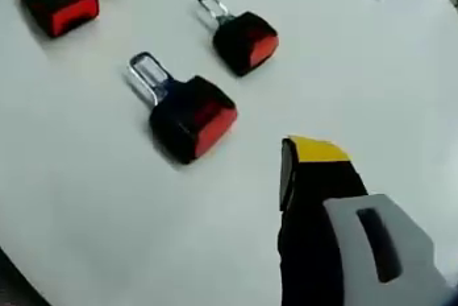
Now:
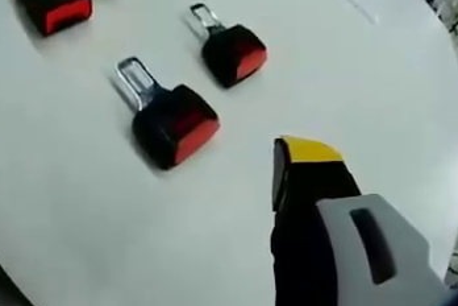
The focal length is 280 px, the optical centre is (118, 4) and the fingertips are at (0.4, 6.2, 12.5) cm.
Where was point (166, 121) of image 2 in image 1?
[183, 113]
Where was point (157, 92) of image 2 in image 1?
[171, 86]
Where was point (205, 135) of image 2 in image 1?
[224, 125]
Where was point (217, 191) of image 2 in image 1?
[239, 182]
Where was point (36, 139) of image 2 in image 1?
[49, 141]
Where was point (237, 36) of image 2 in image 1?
[247, 23]
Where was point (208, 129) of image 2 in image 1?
[226, 120]
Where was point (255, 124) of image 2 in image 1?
[272, 112]
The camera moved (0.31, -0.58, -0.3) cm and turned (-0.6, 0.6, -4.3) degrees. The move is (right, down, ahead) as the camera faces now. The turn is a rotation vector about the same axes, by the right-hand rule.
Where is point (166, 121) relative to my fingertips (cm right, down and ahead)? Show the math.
Match in image 1: (183, 113)
Lens distortion: too large to triangulate
Estimated depth ~ 18.0 cm
Right of the camera ~ 3.3 cm
Down from the camera ~ 8.0 cm
From the fingertips = (right, down, depth) - fingertips = (3.3, 8.0, 18.0) - (0.4, 6.2, 12.5) = (2.9, 1.8, 5.5) cm
Between the fingers? no
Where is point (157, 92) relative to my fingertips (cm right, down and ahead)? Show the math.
Match in image 1: (171, 86)
Lens distortion: small
Without the rotation = (171, 86) rotated by (0.6, -0.6, 4.3) degrees = (162, 86)
Disparity in y = 86 - 92 = -6 px, too small to triangulate
Estimated depth ~ 21.2 cm
Right of the camera ~ 3.1 cm
Down from the camera ~ 6.9 cm
From the fingertips = (right, down, depth) - fingertips = (3.1, 6.9, 21.2) - (0.4, 6.2, 12.5) = (2.7, 0.7, 8.7) cm
Between the fingers? no
